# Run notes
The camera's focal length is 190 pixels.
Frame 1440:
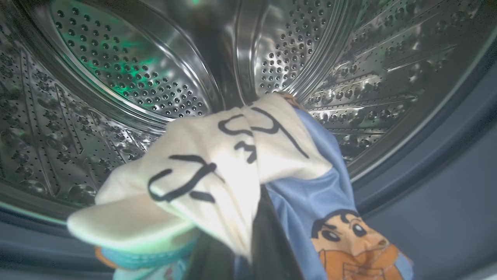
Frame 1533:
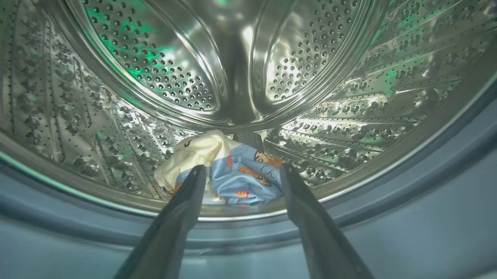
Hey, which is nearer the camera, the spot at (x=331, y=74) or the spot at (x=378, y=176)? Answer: the spot at (x=378, y=176)
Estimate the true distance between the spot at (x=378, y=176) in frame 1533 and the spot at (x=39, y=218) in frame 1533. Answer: about 0.247 m
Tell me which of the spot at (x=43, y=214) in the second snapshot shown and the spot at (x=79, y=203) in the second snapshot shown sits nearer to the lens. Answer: the spot at (x=43, y=214) in the second snapshot shown
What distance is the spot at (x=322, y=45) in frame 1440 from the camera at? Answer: about 0.313 m
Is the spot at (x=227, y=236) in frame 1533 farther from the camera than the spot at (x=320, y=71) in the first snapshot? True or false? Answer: false
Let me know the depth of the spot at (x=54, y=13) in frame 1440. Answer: about 0.232 m
